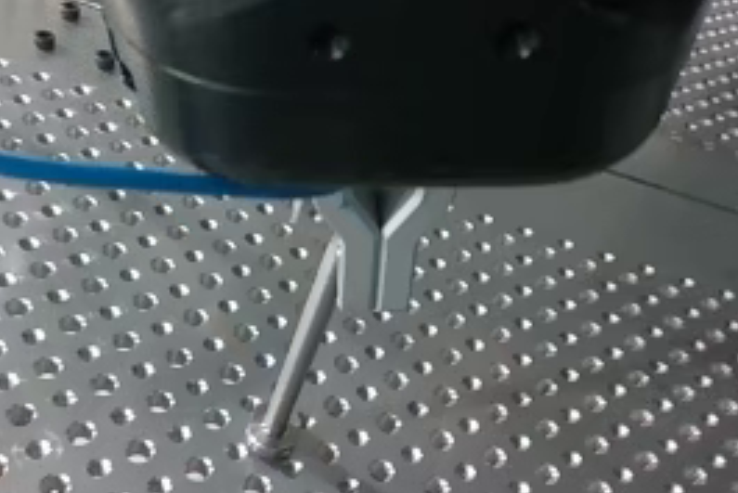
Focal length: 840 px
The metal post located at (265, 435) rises 9.2 cm from the table.
